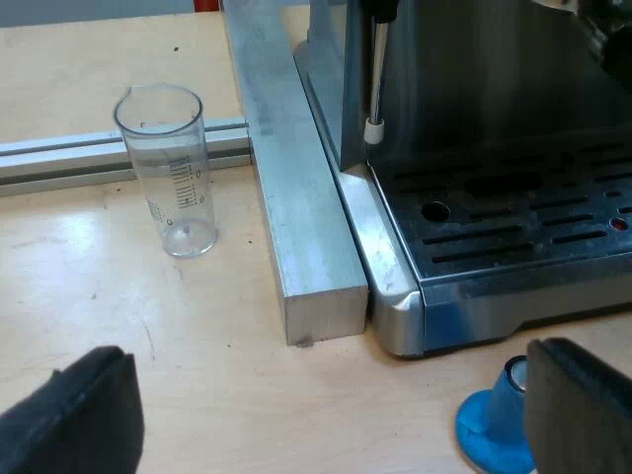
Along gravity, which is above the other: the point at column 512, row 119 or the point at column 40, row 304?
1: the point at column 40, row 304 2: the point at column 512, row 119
2: the point at column 512, row 119
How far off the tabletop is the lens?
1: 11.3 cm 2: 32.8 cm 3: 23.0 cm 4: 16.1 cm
2: 32.8 cm
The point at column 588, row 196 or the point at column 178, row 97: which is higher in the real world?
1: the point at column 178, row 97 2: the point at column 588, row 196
1: the point at column 178, row 97
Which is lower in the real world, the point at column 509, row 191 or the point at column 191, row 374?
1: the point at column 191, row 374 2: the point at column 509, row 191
1: the point at column 191, row 374
